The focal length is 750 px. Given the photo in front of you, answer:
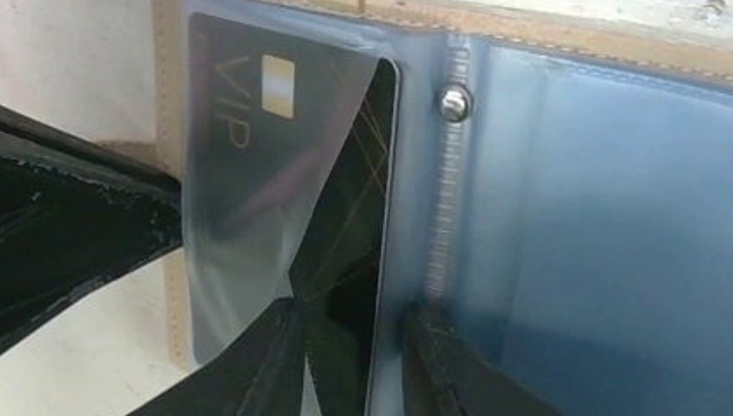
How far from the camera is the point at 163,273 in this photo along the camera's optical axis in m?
0.201

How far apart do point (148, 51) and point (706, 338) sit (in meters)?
0.137

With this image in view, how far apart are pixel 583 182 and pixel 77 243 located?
10.5 cm

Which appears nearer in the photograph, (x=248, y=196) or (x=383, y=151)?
(x=383, y=151)

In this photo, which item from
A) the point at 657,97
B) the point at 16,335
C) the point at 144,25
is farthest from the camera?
the point at 144,25

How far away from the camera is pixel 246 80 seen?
0.151 meters

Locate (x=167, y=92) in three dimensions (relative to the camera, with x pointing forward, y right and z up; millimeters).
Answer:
(177, -47, 27)

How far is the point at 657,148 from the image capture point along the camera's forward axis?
116 mm

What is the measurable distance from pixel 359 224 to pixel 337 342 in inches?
1.06

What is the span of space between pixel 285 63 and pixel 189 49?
28 mm

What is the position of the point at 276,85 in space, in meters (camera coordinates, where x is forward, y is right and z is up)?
(0.146, -0.017, 0.024)

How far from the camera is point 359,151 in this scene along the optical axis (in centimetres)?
13.8

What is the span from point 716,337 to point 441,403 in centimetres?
5.1

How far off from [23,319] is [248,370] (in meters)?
0.078

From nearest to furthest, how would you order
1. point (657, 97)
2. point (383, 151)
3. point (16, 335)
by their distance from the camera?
point (657, 97) < point (383, 151) < point (16, 335)

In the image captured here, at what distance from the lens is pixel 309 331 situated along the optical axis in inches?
6.17

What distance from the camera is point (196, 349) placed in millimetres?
187

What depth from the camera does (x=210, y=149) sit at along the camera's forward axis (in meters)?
0.163

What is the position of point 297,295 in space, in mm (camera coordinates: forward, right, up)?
(157, -14, -18)

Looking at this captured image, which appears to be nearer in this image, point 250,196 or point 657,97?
point 657,97

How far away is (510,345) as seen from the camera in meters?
0.139

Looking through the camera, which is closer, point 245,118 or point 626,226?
point 626,226

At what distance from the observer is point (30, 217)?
151 mm
